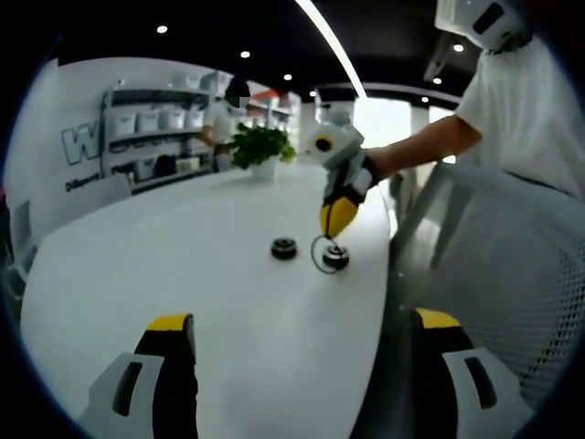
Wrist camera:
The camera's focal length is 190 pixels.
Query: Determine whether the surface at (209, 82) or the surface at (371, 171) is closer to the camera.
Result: The surface at (371, 171).
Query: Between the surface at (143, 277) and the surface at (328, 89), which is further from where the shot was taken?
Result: The surface at (328, 89).
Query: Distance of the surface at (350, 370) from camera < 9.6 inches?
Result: Yes.
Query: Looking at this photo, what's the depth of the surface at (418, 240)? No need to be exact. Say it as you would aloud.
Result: Eleven inches.
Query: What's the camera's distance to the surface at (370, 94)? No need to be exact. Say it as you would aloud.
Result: One hundred sixty-five inches.
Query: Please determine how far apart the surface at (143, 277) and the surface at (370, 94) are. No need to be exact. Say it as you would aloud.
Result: Two hundred twenty-eight inches.
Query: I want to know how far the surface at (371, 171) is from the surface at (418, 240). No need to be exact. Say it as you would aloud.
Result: Six inches.
